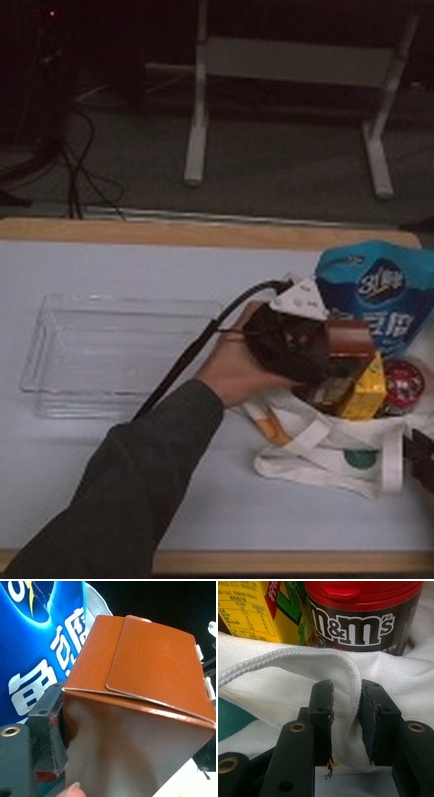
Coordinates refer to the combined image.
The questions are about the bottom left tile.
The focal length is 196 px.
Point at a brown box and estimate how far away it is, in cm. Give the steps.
Position in the image: (140, 703)
Edges: (63, 706), (212, 706)
Size in pixels = 212 - 63 = 149 px
Actual size ≈ 5.5 cm
Distance from the camera = focal length × actual size / size in pixels = 196 × 5.5 / 149 = 7.2 cm
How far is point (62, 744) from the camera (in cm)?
8.5
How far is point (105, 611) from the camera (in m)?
0.224
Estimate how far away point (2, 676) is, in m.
0.094
